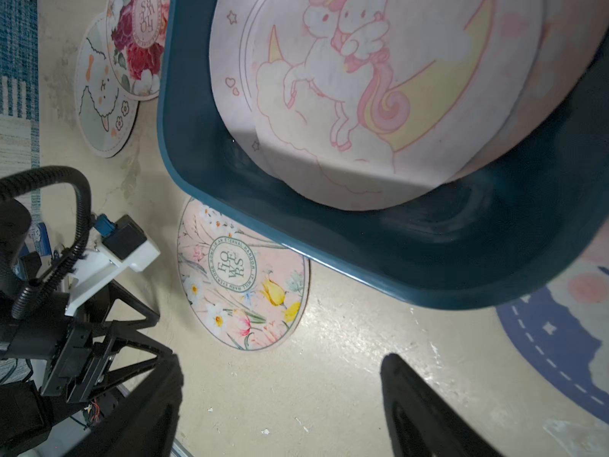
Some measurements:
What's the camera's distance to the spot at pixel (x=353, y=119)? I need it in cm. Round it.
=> Somewhere near 18cm.
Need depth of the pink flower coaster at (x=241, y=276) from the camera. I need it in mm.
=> Estimated at 266mm.
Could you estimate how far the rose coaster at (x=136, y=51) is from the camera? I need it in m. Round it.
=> Maybe 0.30m.
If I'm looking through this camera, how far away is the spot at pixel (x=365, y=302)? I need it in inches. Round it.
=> It's about 8in away.
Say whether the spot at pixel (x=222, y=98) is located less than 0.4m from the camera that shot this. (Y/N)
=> Y
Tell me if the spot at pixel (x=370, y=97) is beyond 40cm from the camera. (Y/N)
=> N
